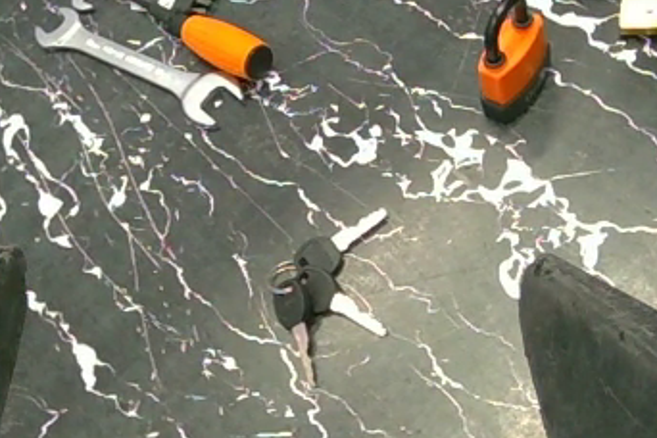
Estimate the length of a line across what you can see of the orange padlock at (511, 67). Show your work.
Actual size ≈ 6.3 cm
Endpoints: (500, 122), (526, 2)
Apparent size = √((526 − 500)² + (122 − 2)²) = 123 px
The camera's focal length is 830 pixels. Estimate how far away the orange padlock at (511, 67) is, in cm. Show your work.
Distance from the camera = focal length × actual size ÷ apparent size = 830 × 6.3 ÷ 123 = 42.5 cm
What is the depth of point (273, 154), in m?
0.475
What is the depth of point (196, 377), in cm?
42.6
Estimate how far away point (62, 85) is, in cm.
55.9
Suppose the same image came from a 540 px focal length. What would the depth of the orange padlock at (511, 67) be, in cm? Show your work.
Distance from the camera = focal length × actual size ÷ apparent size = 540 × 6.3 ÷ 123 = 27.7 cm
